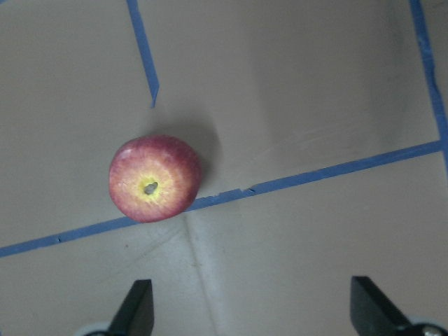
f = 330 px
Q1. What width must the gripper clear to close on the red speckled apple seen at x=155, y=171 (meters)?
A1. around 0.072 m

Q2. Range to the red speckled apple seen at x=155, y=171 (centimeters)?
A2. around 25.0 cm

